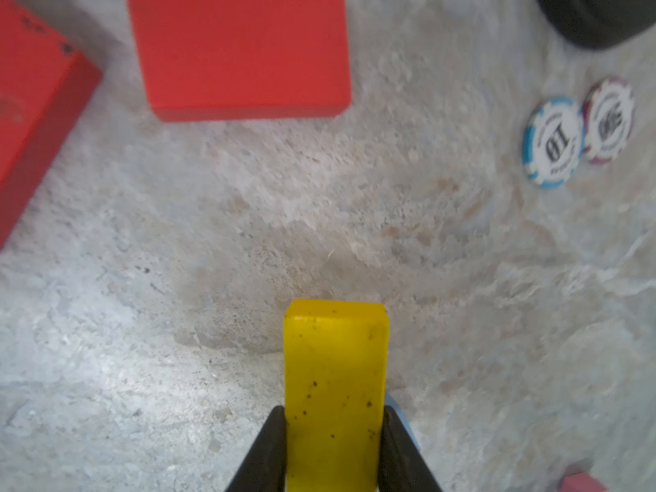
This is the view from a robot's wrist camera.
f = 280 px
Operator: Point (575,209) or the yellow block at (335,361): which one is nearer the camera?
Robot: yellow block at (335,361)
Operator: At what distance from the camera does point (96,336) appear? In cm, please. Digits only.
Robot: 9.2
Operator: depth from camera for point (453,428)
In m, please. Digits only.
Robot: 0.151
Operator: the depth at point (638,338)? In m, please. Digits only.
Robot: 0.195
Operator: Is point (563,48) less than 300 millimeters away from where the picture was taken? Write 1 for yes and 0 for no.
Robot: 1
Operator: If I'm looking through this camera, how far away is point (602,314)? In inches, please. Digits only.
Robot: 7.0
